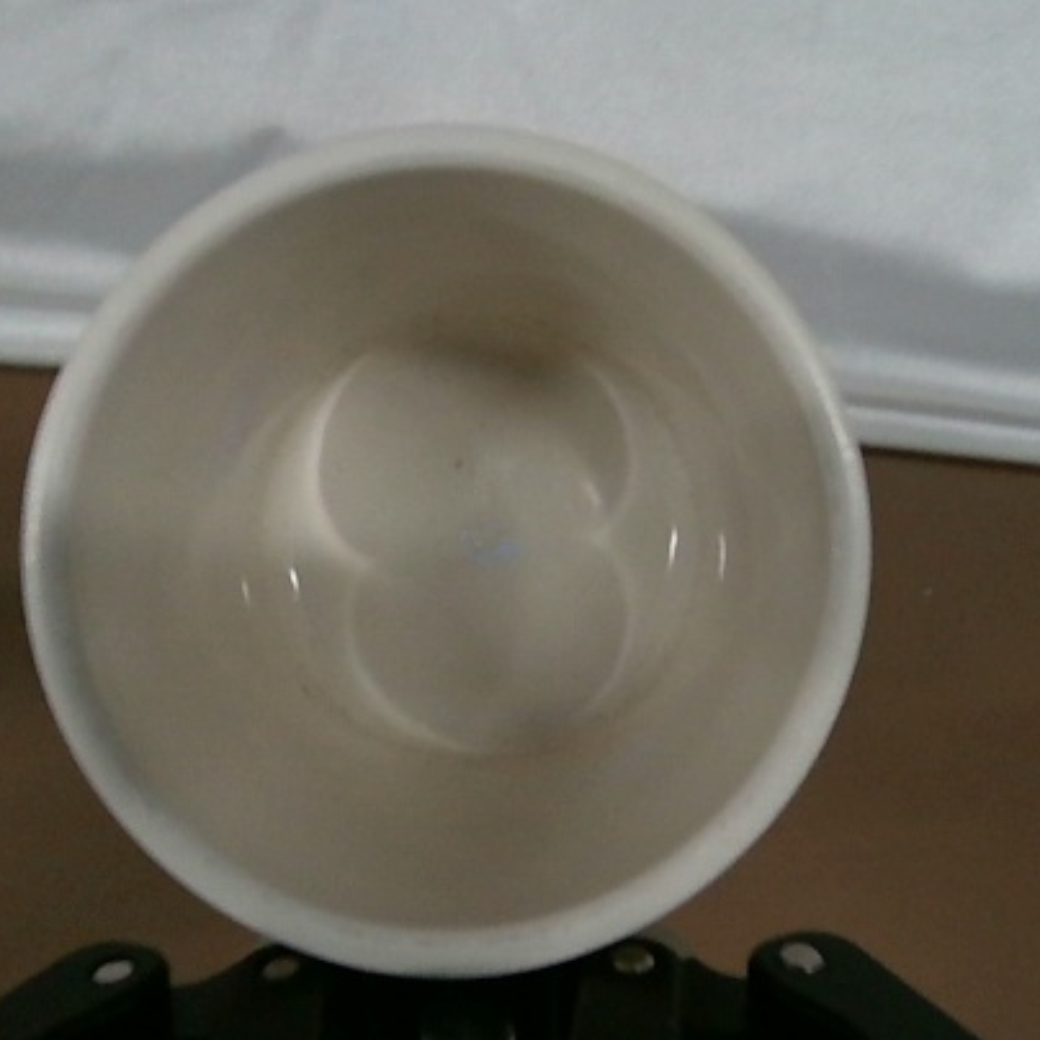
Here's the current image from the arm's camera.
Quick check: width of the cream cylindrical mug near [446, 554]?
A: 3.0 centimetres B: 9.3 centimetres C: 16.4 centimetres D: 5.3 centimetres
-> B
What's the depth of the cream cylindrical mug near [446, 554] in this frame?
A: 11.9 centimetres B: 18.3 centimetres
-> B
